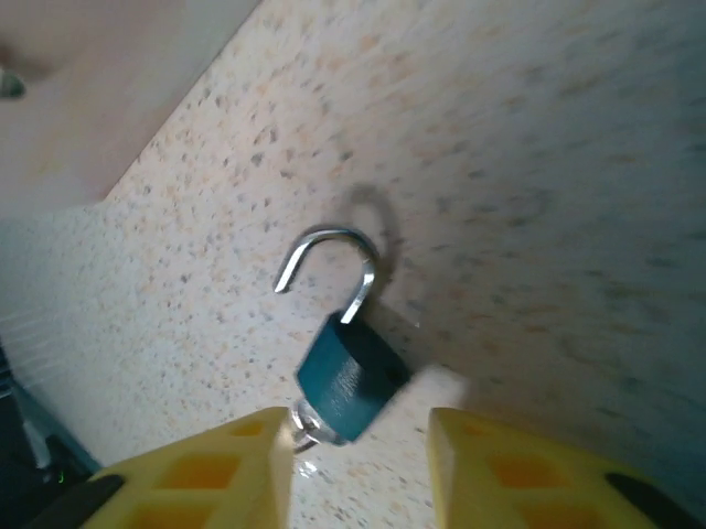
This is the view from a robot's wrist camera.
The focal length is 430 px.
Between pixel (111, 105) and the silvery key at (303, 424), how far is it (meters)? 0.106 meters
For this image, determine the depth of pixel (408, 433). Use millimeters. 109 millimeters
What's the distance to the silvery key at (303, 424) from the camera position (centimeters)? 13.0 centimeters
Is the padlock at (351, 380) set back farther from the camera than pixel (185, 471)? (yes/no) yes
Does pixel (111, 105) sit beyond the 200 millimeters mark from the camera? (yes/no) no
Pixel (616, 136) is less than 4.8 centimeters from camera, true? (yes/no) no
